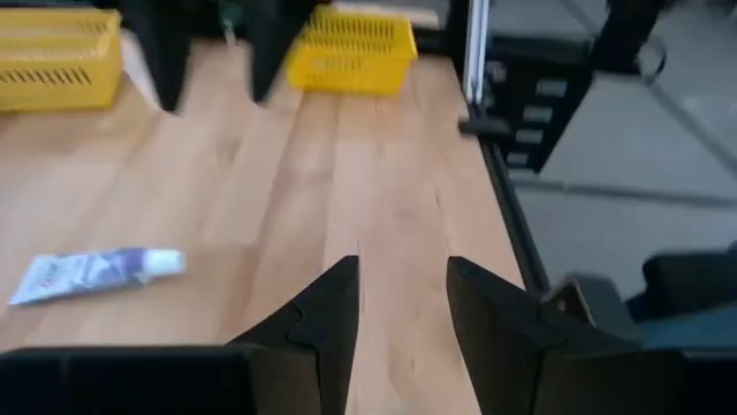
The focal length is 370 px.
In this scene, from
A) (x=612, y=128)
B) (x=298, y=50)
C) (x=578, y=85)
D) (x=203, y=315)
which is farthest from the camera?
(x=612, y=128)

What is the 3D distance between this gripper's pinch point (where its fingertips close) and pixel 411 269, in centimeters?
16.9

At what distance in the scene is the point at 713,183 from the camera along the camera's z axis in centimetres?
176.2

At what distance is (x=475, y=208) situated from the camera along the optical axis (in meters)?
0.328

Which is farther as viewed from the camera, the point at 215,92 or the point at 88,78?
the point at 215,92

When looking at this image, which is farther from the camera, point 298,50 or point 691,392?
point 298,50

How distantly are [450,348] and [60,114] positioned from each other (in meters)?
0.418

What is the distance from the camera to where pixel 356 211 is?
0.311 metres

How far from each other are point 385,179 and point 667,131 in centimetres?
239.1

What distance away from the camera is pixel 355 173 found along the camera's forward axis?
343mm

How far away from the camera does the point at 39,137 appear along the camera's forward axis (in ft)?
1.103

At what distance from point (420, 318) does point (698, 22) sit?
456.5 cm

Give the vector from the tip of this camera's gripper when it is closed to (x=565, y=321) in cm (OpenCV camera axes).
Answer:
(2.5, 0.1, -4.3)

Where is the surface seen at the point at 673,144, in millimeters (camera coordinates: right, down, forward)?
(1600, -351, 1958)

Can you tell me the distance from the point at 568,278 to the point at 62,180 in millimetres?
386

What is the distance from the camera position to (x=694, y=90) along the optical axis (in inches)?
95.42

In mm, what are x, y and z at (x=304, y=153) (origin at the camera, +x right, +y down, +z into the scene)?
(-64, -54, 356)

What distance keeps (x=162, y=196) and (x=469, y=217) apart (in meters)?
0.254

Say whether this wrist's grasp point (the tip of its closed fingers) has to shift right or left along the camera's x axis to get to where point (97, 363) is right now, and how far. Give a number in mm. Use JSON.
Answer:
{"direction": "left", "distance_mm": 36}

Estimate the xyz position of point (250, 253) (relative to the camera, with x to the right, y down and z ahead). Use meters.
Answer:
(-0.088, 0.031, 0.272)

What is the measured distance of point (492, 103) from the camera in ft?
1.861

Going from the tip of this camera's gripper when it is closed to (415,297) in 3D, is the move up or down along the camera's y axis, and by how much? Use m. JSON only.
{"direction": "down", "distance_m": 0.041}

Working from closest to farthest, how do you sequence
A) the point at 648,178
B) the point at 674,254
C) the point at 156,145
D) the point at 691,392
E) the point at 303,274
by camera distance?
the point at 691,392
the point at 303,274
the point at 156,145
the point at 674,254
the point at 648,178

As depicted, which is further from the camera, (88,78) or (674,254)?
(674,254)

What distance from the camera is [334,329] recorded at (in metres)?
0.072

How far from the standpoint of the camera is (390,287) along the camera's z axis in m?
0.263
